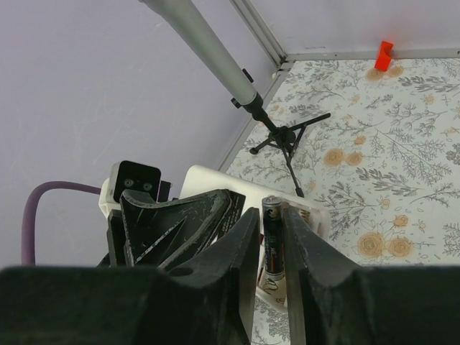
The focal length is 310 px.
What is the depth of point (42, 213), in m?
0.56
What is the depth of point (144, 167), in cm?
29.6
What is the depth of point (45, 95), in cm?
52.6
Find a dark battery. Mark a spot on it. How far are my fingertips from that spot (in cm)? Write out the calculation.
Where the fingertips would meet: pixel (270, 214), depth ≈ 14.9 cm
Dark battery: pixel (270, 203), depth ≈ 13.5 cm
Forward = object depth - fingertip depth = 13.5 - 14.9 = -1.4 cm
Right of the fingertips ≈ 0.0 cm
Down from the fingertips ≈ -0.7 cm
Total distance = √(forward² + right² + down²) = √((-1.4)² + 0.0² + (-0.7)²) = 1.6 cm
